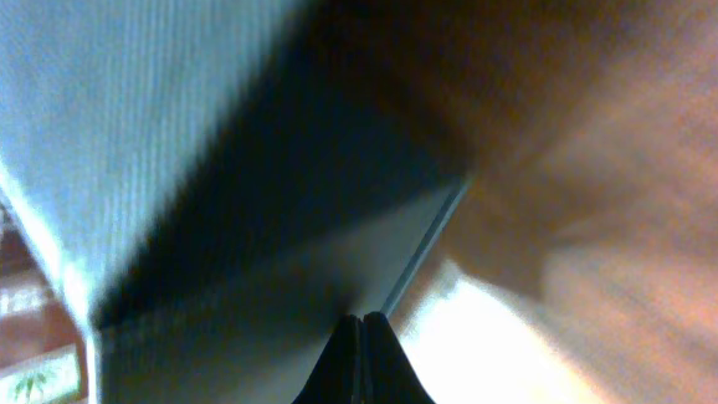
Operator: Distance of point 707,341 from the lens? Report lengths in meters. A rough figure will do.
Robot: approximately 0.07 m
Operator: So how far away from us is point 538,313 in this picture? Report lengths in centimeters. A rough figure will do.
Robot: approximately 9 cm
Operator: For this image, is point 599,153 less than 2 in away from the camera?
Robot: no
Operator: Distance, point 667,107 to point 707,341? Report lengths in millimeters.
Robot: approximately 44 mm
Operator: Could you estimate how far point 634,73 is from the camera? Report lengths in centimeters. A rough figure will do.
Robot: approximately 7 cm
